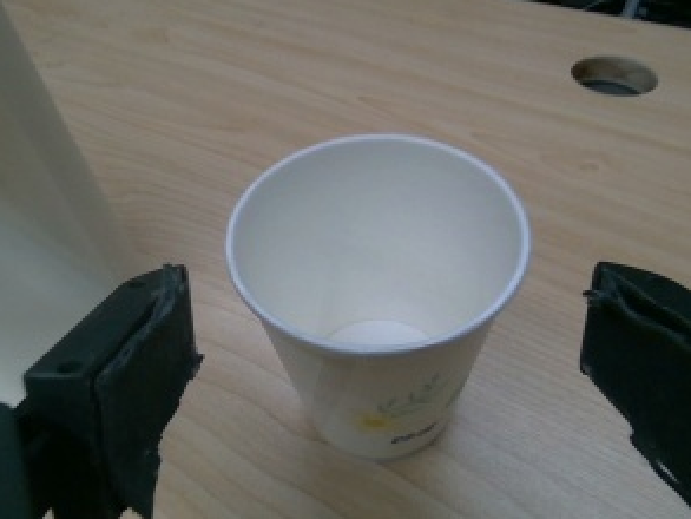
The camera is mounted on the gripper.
How far from the camera would you say pixel (48, 456) is in centimetres? A rough figure will do. -> Around 6 centimeters
Find a white paper cup and give the pixel. -> (380, 286)
From this vantage point, how far off is pixel (241, 329) in centimetres? A rough figure will do. -> Around 20 centimeters
